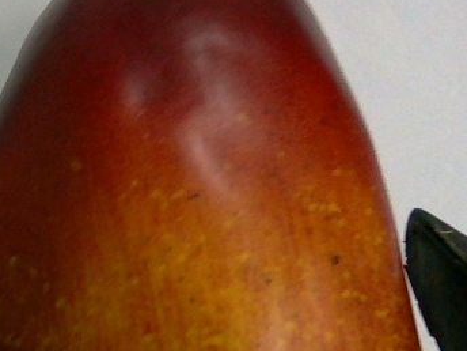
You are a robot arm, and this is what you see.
| the dark red mango located at (182,216) relative offset (hand frame) | Left: 0.6 cm, up: 2.6 cm and back: 2.6 cm |
